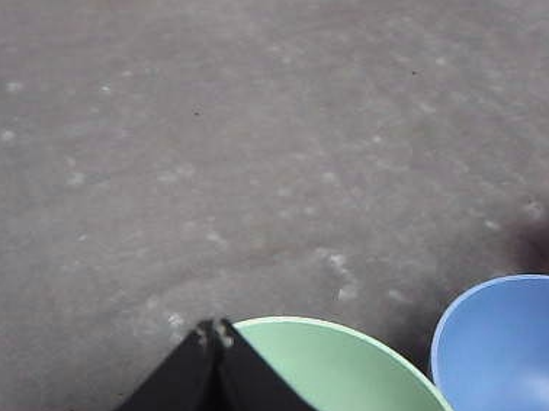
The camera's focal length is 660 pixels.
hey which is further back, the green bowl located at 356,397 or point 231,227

point 231,227

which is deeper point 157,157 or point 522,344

point 157,157

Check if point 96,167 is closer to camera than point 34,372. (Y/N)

N

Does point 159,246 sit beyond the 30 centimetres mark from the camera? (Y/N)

Y

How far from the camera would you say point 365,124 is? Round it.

approximately 60 centimetres

